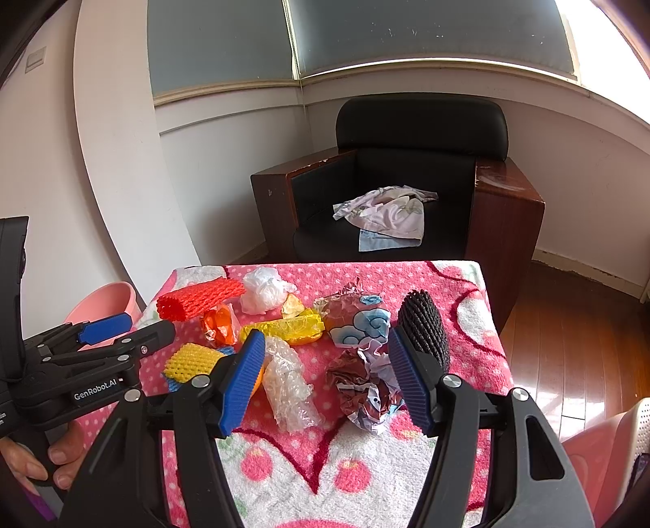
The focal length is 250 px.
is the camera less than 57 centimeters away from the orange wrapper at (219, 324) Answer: Yes.
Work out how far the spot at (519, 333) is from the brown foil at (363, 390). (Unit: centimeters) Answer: The real-world distance between the spot at (519, 333) and the brown foil at (363, 390) is approximately 87.5 centimeters.
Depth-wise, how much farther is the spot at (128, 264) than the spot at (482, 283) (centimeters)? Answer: The depth of the spot at (128, 264) minus the depth of the spot at (482, 283) comes out to 33.1 centimeters.
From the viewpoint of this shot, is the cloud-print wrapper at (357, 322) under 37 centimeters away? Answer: Yes.
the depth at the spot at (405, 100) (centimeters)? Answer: The distance from the camera to the spot at (405, 100) comes out to 91.2 centimeters.
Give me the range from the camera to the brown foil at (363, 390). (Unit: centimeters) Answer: The distance between the lens and the brown foil at (363, 390) is 18.8 centimeters.
